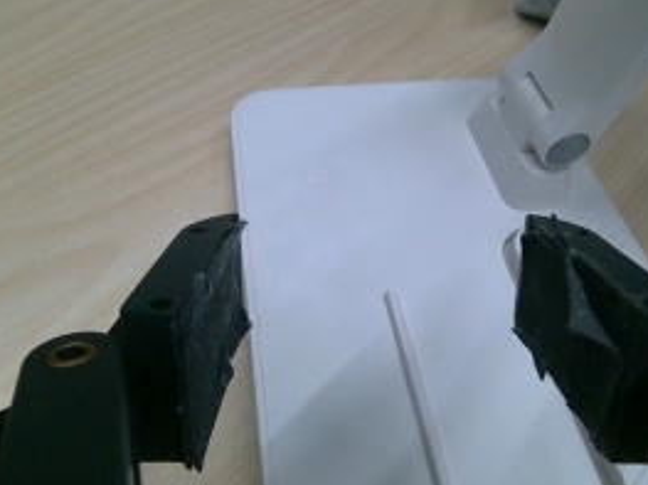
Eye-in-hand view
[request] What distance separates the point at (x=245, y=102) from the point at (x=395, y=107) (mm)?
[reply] roughly 58 mm
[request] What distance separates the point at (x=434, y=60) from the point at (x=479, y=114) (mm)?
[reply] roughly 54 mm
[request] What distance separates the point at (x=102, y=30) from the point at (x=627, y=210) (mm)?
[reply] roughly 229 mm
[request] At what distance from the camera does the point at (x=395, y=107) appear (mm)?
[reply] roughly 209 mm
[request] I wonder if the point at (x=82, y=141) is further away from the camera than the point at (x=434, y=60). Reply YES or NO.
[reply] NO
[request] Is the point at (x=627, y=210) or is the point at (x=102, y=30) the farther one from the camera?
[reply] the point at (x=102, y=30)
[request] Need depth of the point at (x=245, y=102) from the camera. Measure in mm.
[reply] roughly 203 mm
